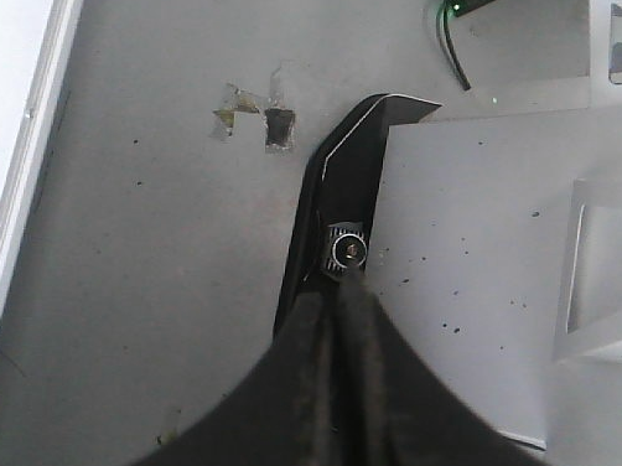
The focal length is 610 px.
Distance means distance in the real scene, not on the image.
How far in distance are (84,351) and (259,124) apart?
0.46 m

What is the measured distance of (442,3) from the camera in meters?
1.10

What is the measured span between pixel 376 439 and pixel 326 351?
2.5cm

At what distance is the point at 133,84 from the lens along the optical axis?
1.00m

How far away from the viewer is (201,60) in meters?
1.03

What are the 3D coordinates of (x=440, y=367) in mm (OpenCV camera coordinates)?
(140, 145, 659)

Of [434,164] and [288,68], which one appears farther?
[288,68]

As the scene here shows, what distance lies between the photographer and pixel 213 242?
1.02 meters

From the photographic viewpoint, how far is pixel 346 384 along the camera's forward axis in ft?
0.32

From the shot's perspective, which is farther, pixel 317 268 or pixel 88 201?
pixel 88 201

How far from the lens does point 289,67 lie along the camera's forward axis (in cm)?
105.3

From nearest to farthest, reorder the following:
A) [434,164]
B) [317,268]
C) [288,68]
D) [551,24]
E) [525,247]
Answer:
[525,247]
[434,164]
[317,268]
[288,68]
[551,24]

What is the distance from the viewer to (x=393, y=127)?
2.804 feet

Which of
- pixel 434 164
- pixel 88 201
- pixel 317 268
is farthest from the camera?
pixel 88 201

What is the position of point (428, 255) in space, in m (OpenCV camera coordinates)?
(0.139, 0.027, 0.716)

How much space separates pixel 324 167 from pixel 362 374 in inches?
34.12

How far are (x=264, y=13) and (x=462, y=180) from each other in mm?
554

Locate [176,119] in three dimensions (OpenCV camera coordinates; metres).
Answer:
(-0.223, -0.189, 1.015)

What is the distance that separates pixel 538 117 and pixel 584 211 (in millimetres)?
135

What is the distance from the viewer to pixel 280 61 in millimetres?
1051

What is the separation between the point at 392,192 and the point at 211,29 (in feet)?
1.50

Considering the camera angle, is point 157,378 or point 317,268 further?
point 157,378

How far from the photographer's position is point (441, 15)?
110.1 cm
